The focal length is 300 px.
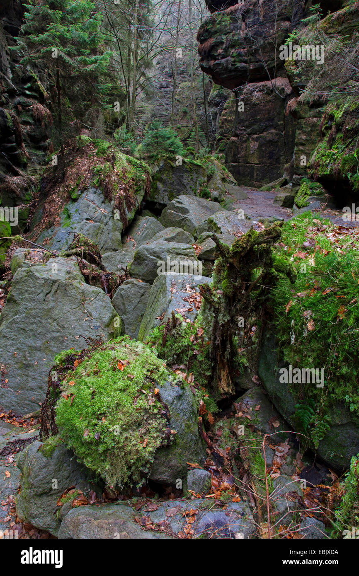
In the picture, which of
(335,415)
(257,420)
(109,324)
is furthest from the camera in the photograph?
(109,324)

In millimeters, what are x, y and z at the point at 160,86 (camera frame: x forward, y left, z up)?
(31422, 1995, 21329)

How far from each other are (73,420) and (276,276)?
258 centimetres

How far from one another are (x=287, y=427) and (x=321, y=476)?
57 cm

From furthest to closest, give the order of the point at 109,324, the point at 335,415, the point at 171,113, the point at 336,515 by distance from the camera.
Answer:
the point at 171,113 > the point at 109,324 > the point at 335,415 > the point at 336,515

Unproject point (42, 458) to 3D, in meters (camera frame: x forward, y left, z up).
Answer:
(3.12, 1.44, -1.79)

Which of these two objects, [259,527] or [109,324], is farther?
[109,324]

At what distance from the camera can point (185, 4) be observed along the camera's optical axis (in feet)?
69.7

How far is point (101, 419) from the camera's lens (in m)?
2.81

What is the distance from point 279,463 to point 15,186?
39.8 feet

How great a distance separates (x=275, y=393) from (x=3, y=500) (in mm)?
3279

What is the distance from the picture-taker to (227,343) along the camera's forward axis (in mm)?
3896

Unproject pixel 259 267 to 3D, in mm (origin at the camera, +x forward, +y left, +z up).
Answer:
(3383, -909, 238)

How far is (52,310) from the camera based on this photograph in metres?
5.52

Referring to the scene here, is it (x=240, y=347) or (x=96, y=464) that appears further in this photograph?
(x=240, y=347)

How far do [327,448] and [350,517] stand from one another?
0.69 m

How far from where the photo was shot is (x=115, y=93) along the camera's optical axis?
17234 millimetres

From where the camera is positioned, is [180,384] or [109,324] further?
[109,324]

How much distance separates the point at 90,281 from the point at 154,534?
5424mm

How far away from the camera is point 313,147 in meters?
12.1

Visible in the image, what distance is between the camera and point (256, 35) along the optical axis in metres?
18.7

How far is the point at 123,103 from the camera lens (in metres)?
17.8

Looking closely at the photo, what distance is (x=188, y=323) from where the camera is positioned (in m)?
3.98
